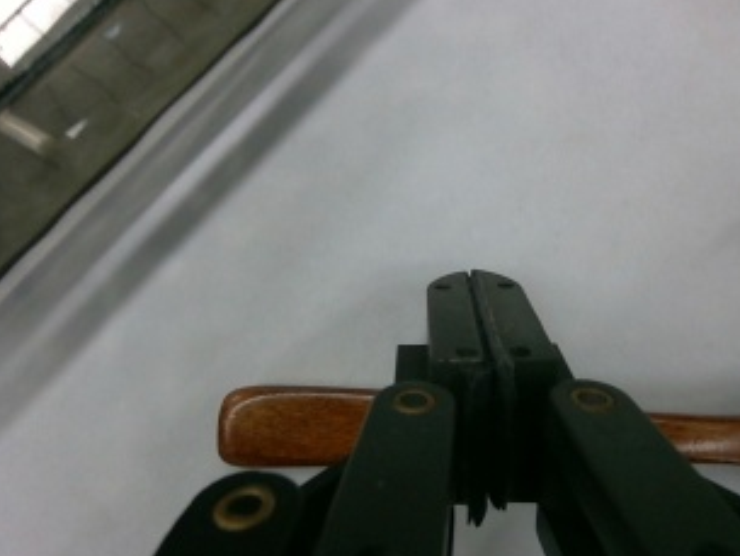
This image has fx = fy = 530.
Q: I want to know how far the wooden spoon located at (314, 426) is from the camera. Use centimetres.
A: 8.7 centimetres
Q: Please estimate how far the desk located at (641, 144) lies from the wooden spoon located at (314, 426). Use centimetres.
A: 9.1 centimetres
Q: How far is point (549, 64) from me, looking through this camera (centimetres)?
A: 11.7 centimetres
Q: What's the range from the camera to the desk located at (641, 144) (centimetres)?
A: 11.1 centimetres
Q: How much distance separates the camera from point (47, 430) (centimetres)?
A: 11.8 centimetres
